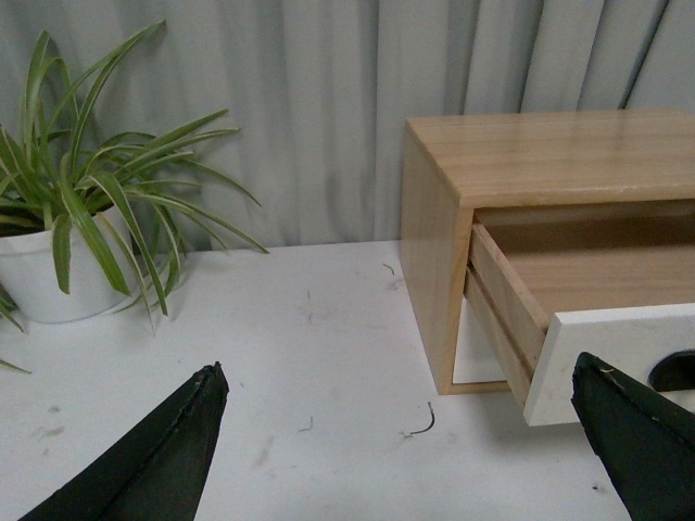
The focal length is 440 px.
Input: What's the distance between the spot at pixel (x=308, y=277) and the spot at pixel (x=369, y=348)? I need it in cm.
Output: roughly 16.6 cm
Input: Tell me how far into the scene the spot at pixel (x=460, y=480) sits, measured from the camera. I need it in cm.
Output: Close to 34.5 cm.
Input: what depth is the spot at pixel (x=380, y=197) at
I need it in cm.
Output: About 63.4 cm from the camera.
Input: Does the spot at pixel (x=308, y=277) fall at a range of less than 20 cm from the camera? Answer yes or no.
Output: No.
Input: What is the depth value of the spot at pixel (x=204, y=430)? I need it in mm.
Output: Its depth is about 85 mm.
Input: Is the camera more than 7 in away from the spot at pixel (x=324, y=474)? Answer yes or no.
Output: Yes.
